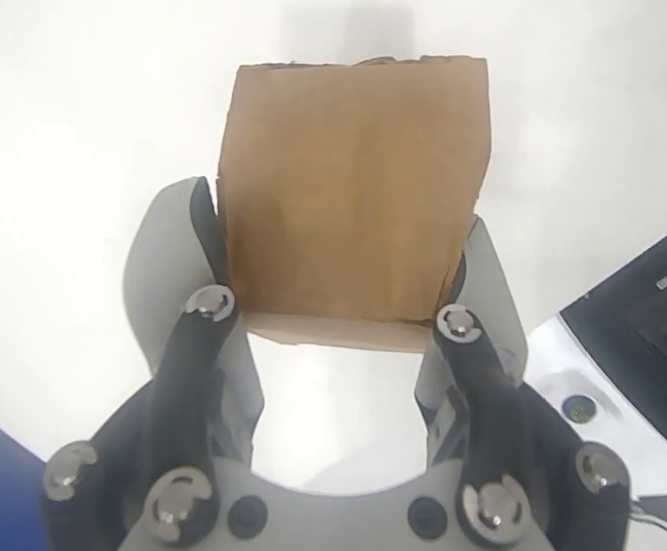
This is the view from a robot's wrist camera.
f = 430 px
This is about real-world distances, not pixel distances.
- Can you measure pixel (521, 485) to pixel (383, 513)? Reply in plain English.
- Roughly 21 millimeters in a straight line.
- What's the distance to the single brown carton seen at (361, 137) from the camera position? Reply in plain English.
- Maybe 110 millimeters.
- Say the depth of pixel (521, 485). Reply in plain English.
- The camera is 67 millimeters from pixel (521, 485).
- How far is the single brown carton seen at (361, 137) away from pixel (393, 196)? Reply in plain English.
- It's about 18 millimeters.
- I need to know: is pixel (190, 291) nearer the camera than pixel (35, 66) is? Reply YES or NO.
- YES
